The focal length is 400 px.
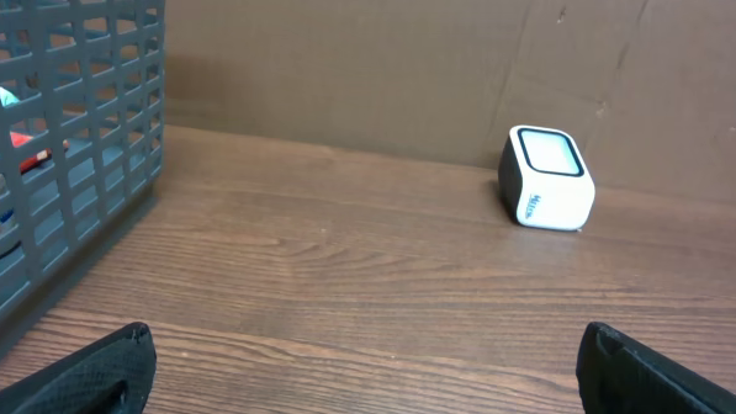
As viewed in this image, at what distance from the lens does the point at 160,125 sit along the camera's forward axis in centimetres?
38.4

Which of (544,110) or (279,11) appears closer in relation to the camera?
(279,11)

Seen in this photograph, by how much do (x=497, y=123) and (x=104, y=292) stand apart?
0.529 m

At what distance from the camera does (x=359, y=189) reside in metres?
0.515

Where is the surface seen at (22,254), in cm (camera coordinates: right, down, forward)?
(-21.3, 2.9, 24.0)

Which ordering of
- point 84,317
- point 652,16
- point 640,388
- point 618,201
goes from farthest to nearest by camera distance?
1. point 618,201
2. point 652,16
3. point 84,317
4. point 640,388

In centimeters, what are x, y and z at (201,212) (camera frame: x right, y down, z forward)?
(-17.7, 0.6, 42.3)

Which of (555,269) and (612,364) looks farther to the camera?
(555,269)

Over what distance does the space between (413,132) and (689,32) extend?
0.379 metres

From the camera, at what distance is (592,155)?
61.4 centimetres

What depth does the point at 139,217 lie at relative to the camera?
1.310ft

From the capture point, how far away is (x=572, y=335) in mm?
342

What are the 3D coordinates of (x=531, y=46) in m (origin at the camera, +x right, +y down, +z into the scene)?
(0.222, -0.218, 0.541)

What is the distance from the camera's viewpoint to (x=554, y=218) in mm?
479

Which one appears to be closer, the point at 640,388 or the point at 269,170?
the point at 640,388

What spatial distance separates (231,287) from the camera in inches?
13.19

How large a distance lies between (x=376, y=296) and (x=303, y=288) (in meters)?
0.063

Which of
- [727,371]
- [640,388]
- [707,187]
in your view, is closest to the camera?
[640,388]

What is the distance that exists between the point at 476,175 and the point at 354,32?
0.270 metres

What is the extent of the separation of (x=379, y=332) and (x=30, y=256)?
24.1 cm

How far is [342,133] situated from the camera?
61.8cm

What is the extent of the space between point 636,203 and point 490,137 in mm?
234

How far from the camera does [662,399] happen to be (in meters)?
0.067
